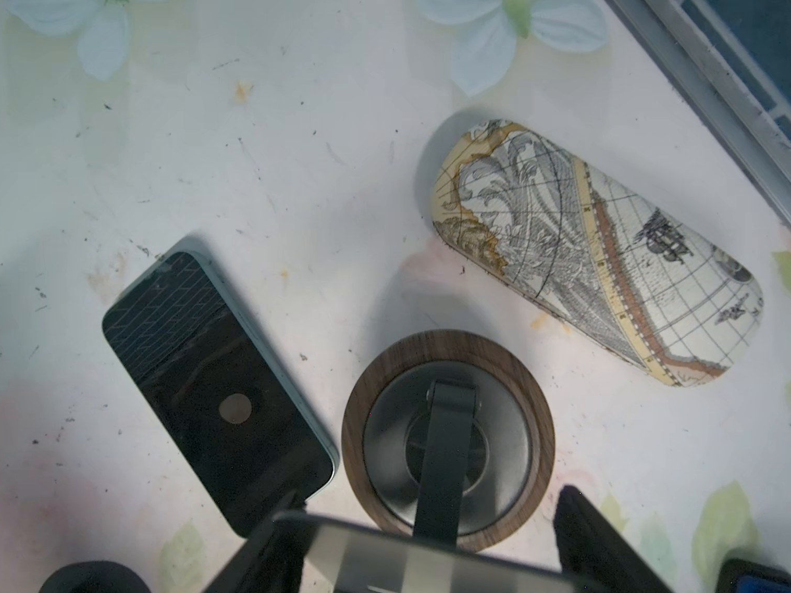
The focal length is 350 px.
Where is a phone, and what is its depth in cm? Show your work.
Position in the image: (201, 364)
Edges: (143, 277), (287, 492)
Size in the image = √((287 - 143)² + (492 - 277)²) = 259 px
Actual size ≈ 14.1 cm
Depth = focal length · actual size / size in the image = 350 · 14.1 / 259 = 19.1 cm
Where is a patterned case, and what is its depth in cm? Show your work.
Position in the image: (569, 238)
Edges: (446, 160), (744, 350)
Size in the image = √((744 - 446)² + (350 - 160)²) = 353 px
Actual size ≈ 15.6 cm
Depth = focal length · actual size / size in the image = 350 · 15.6 / 353 = 15.5 cm
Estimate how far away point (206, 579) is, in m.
0.208
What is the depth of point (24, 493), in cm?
21.7
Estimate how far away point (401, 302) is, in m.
0.198
